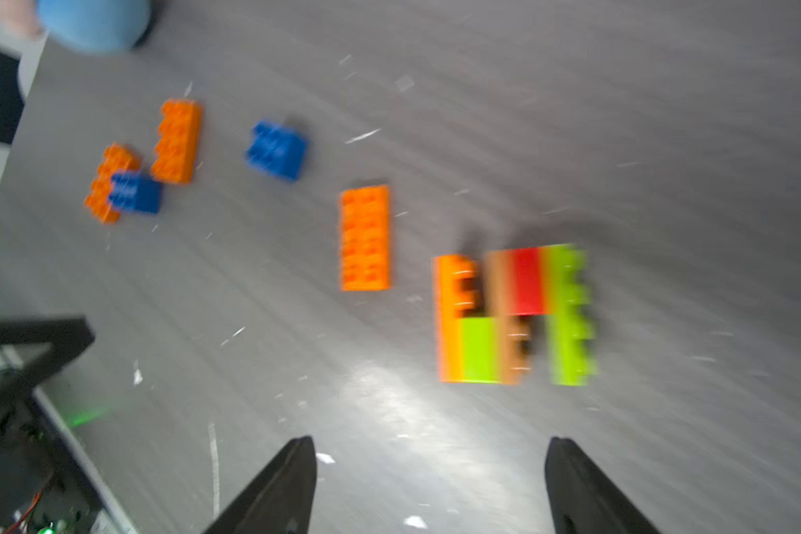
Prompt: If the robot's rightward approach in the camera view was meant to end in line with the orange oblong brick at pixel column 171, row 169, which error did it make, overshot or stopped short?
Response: overshot

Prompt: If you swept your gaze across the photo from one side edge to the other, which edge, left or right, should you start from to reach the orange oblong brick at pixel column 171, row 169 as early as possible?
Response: left

